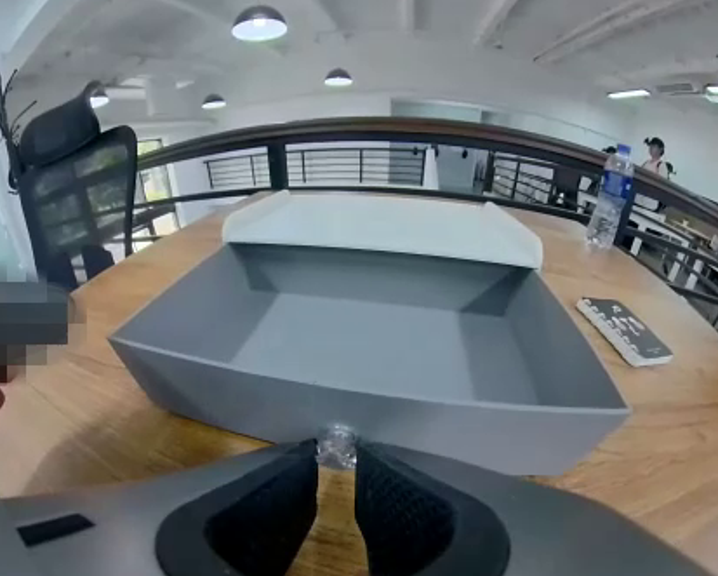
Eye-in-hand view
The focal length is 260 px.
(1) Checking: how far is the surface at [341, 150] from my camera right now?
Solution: 5464 mm
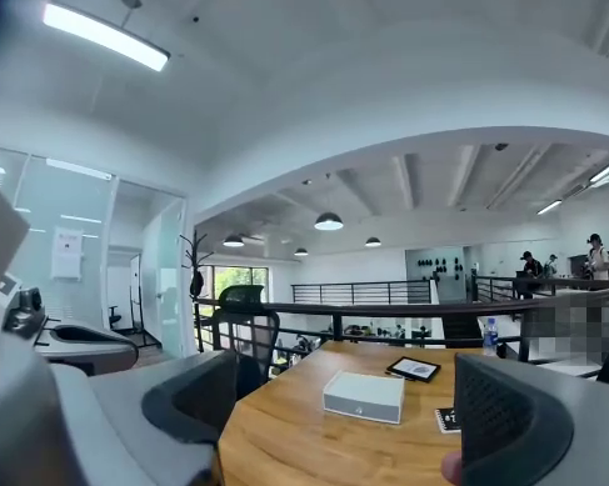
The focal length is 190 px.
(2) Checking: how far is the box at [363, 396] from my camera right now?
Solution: 437 mm
